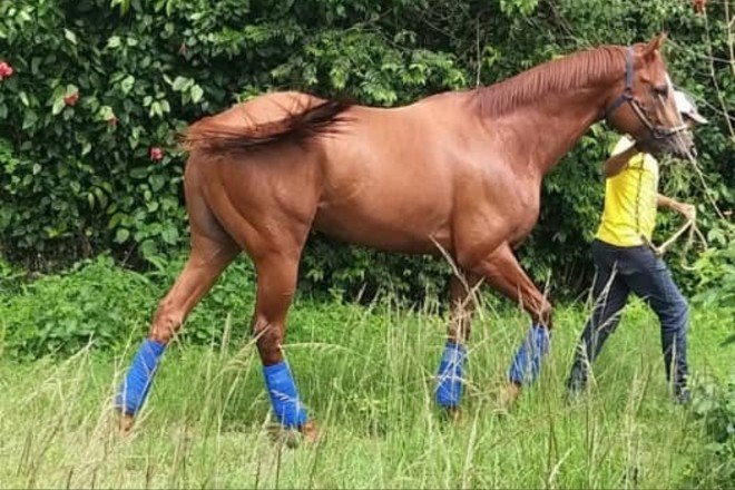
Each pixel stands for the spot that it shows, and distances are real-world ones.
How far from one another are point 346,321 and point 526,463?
3.04 meters

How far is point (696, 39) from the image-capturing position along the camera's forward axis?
26.8ft

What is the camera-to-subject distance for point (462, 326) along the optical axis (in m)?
5.02

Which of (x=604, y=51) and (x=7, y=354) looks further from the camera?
(x=7, y=354)

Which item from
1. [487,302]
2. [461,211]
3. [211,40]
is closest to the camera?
[461,211]

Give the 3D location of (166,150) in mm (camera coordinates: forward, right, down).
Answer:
(7367, -1361, -637)

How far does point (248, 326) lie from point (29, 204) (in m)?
1.94

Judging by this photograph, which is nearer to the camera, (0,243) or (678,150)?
(678,150)

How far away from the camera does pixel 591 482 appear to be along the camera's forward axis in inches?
146

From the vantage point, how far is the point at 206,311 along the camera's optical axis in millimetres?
6918

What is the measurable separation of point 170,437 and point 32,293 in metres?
3.59

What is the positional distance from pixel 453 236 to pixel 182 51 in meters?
3.00

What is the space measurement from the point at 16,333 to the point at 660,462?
4.13 m

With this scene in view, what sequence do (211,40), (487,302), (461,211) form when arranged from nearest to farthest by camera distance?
(461,211), (487,302), (211,40)

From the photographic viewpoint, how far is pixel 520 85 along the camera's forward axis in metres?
5.30

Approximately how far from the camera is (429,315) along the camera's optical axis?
219 inches

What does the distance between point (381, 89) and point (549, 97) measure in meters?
1.85

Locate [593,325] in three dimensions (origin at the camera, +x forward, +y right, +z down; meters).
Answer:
(5.22, 1.08, 0.39)

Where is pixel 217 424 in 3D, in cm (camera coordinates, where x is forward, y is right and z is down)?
(387, -53, 64)

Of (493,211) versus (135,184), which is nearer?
(493,211)

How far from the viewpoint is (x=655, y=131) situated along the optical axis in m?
5.19

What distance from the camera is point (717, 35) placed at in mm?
8008

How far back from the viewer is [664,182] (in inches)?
309
